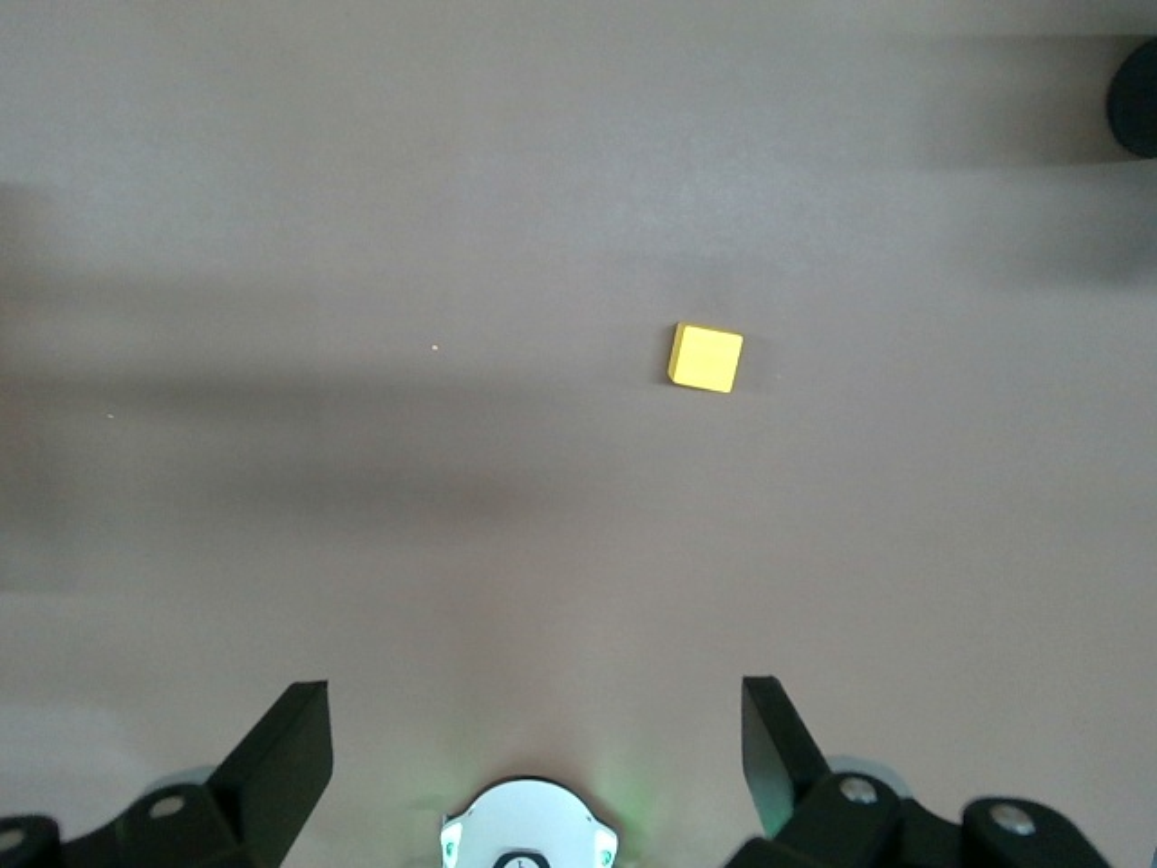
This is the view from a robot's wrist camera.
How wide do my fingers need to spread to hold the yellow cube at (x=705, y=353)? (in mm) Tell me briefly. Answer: From the image, the width of the yellow cube at (x=705, y=353) is estimated at 54 mm.
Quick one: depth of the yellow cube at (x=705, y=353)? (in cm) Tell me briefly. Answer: From the viewpoint of this photo, the yellow cube at (x=705, y=353) is 58.4 cm away.
